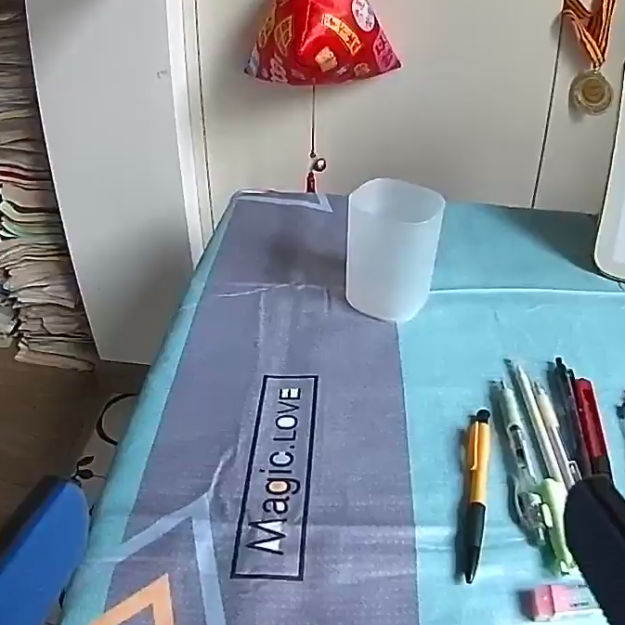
1. Scanning the picture right to left like Arabic text, which would you reach first, the frosted plastic cup or the medal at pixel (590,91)?
the medal
2. Which side edge of the image, left or right, would the medal reach first if pushed sideways along the shortest route out?
right
3. Suppose a depth sensor's output is colored so far things are bright and near things are dark. Which of the frosted plastic cup or the medal shows up brighter?
the medal
4. A graduated filter darkens the photo progressively toward its bottom edge. Which of the frosted plastic cup or the medal gets darkened more?
the frosted plastic cup
